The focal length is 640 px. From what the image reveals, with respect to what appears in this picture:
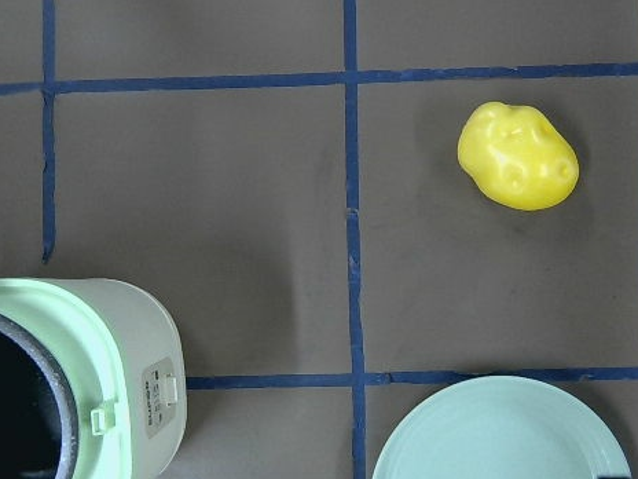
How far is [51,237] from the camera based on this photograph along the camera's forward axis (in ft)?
1.70

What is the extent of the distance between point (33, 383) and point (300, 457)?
20.2 centimetres

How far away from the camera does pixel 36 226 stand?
0.52 m

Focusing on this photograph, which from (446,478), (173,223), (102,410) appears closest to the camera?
(102,410)

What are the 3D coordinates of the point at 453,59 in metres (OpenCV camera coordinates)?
(0.105, -0.141, 0.499)

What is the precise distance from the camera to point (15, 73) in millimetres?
526

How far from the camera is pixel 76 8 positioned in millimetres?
524

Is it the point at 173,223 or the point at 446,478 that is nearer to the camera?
the point at 446,478

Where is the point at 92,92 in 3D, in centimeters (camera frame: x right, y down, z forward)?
(-18.0, -11.6, 52.1)

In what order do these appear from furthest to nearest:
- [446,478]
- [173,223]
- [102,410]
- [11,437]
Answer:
1. [173,223]
2. [446,478]
3. [11,437]
4. [102,410]

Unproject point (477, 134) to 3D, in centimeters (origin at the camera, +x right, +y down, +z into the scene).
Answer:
(11.4, -7.6, 45.4)

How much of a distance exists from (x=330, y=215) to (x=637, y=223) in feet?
0.79

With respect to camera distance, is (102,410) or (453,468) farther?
(453,468)

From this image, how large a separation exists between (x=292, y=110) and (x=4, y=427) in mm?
307

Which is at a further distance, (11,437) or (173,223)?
(173,223)

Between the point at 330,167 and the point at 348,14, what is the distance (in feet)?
0.40

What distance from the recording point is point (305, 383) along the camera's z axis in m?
0.50

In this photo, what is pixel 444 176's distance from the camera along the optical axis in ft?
1.63

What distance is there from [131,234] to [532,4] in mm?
365

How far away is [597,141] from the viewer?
0.49 m

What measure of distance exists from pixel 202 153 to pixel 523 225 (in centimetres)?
25.9

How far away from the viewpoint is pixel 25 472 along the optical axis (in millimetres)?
430

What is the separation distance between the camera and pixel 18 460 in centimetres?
43.6
